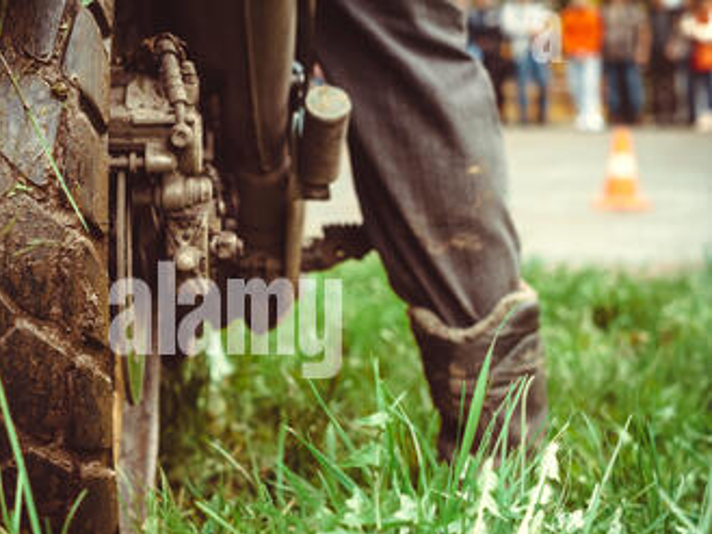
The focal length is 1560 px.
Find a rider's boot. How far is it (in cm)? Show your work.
Position in the image: (505, 372)
Edge pixels: (492, 450), (494, 308)
Apparent size = √((494 - 492)² + (450 - 308)²) = 142 px
True size ≈ 19.3 cm
Depth = focal length · true size / apparent size = 1560 · 19.3 / 142 = 212.0 cm
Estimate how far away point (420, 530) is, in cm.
164.0
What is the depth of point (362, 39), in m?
2.060
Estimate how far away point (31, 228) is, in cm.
160.6
